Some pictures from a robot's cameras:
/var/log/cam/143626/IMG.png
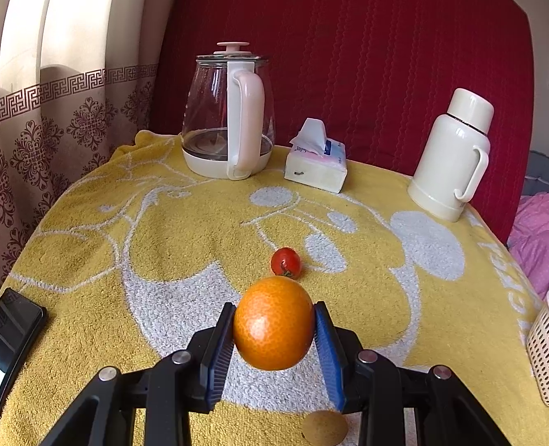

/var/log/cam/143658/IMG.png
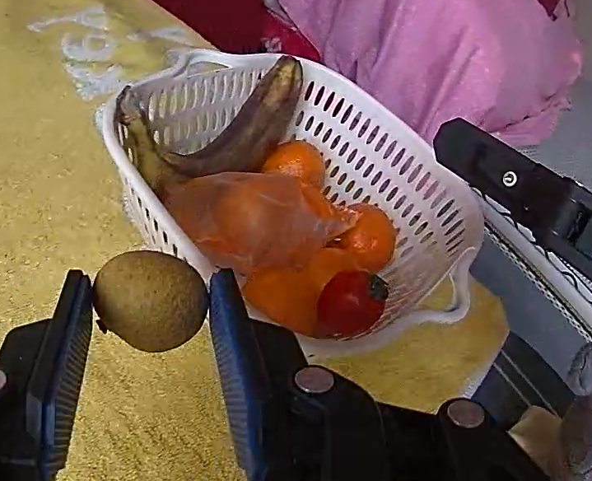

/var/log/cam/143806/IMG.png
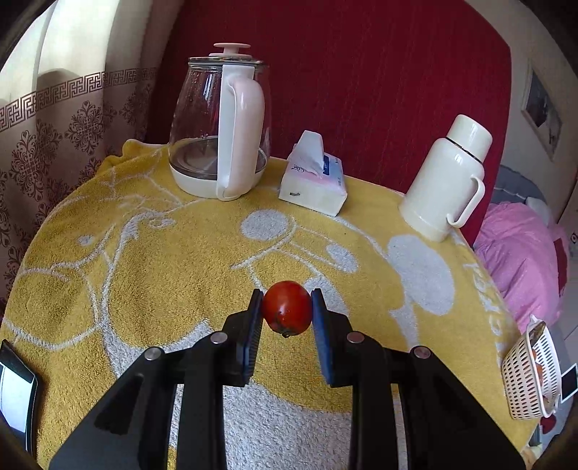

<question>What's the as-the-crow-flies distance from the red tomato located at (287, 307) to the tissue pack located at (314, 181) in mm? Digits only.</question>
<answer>224</answer>
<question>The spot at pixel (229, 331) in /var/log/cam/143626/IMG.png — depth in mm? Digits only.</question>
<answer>99</answer>
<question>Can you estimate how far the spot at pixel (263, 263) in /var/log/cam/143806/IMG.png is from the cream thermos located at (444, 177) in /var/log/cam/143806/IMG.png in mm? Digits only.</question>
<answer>336</answer>
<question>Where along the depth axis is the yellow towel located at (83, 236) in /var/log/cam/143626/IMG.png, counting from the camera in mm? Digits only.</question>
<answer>227</answer>
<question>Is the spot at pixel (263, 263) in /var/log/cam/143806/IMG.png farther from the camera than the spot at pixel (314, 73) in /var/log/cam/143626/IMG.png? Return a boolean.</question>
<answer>False</answer>
